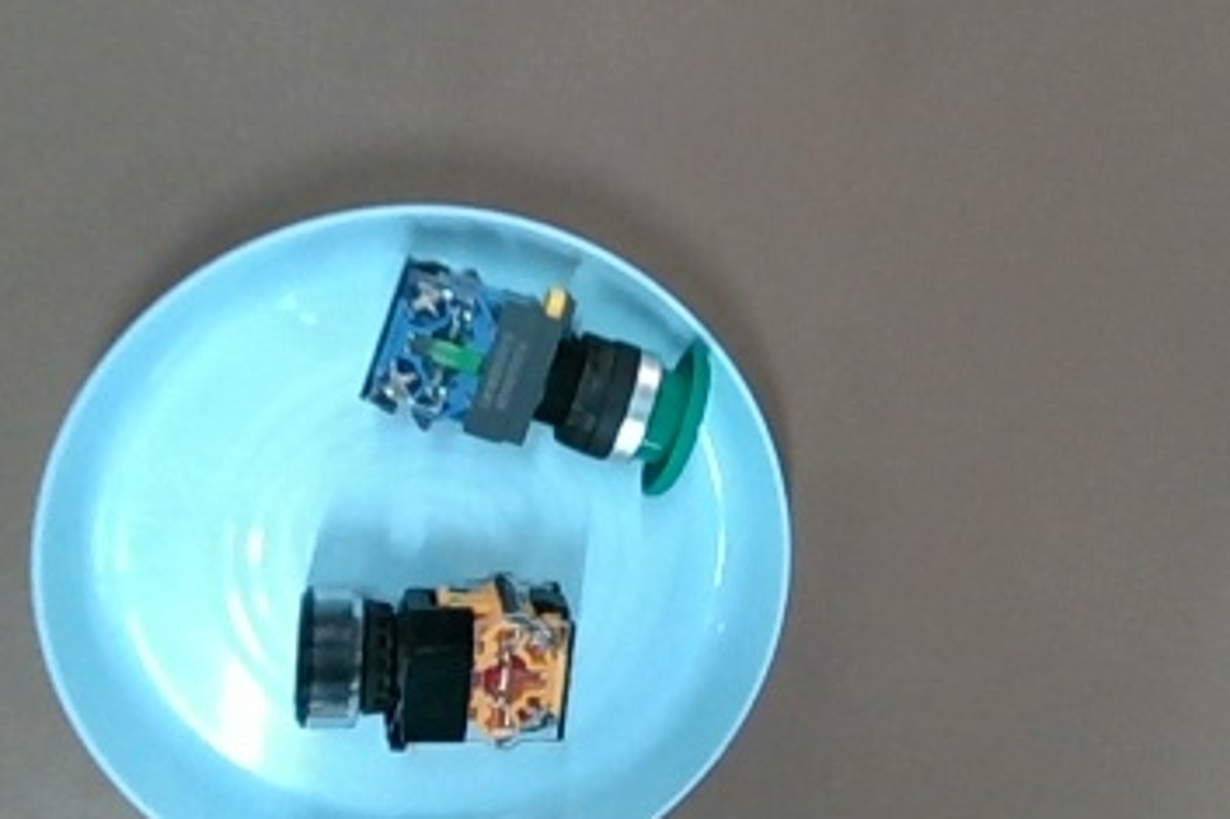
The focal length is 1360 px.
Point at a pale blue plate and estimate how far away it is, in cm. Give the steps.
Position in the image: (228, 475)
Endpoints: (36, 557), (789, 557)
Span in pixels = 789 − 36 = 753 px
Real span ≈ 18.4 cm
Distance from the camera = focal length × real span ÷ span in pixels = 1360 × 18.4 ÷ 753 = 33.2 cm
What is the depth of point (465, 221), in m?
0.314
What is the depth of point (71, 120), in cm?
31.1
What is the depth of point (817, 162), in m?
0.345
